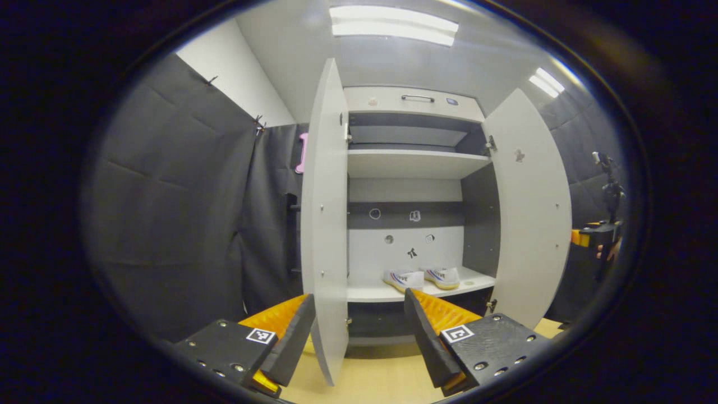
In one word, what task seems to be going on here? Storing
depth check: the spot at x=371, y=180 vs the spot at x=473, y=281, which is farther The spot at x=371, y=180
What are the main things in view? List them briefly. Open cabinet, pair of shoes, gripper jaws, dark curtains, ceiling lights
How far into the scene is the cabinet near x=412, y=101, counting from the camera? Roughly 0.521 m
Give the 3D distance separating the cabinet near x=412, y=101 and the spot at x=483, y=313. Roughly 0.899 m
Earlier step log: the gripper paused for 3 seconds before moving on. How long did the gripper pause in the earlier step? The gripper paused for 3 seconds.
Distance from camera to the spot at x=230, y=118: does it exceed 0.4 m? Yes
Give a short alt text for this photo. Gripper facing an open white cabinet with shoes inside
